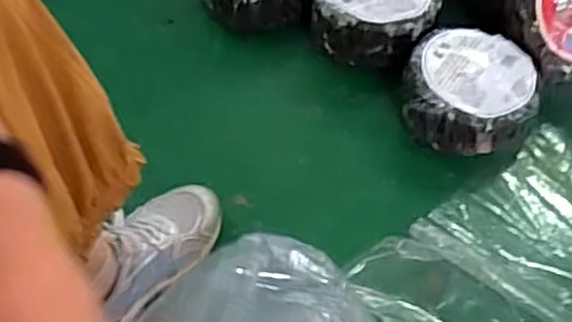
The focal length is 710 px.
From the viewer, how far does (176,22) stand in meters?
1.09

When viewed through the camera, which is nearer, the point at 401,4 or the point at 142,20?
the point at 401,4

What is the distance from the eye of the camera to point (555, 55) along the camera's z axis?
0.93m

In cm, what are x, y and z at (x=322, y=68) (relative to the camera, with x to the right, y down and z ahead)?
(5.3, -13.1, 102.4)

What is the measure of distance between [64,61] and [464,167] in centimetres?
54.8

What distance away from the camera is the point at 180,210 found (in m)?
0.83

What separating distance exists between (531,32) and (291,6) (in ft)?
1.11

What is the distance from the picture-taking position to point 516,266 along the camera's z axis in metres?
0.84

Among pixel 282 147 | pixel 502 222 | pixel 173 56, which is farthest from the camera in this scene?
pixel 173 56

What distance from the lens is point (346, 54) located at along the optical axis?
39.10 inches

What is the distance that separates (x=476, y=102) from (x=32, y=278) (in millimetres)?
697

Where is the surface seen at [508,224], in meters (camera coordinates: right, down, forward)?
(0.283, 0.081, 0.876)

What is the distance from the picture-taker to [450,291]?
32.26 inches

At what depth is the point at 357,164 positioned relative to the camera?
0.93 meters

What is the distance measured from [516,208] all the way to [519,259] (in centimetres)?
7.4

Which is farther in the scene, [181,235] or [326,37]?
[326,37]

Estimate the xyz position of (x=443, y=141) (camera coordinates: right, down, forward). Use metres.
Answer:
(0.206, -0.025, 0.908)

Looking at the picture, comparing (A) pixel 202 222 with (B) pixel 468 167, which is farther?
(B) pixel 468 167

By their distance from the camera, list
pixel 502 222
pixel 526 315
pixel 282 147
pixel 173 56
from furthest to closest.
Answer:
pixel 173 56 → pixel 282 147 → pixel 502 222 → pixel 526 315

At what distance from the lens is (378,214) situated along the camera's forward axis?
86.8 centimetres

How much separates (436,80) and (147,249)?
0.42 m

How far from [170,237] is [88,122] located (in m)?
0.24

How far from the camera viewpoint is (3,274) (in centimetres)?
29.0
